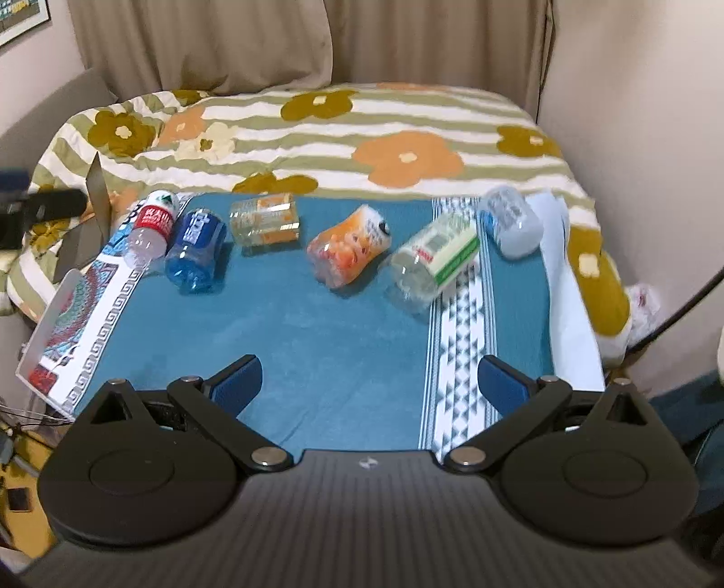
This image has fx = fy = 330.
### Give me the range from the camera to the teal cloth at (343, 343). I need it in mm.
332mm

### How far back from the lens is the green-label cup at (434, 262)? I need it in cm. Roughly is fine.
32cm

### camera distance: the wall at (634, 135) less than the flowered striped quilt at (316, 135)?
yes

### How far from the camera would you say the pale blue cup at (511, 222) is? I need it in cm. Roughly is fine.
36cm

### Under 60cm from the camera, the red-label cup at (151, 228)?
yes

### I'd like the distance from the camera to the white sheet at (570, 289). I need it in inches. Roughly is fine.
11in

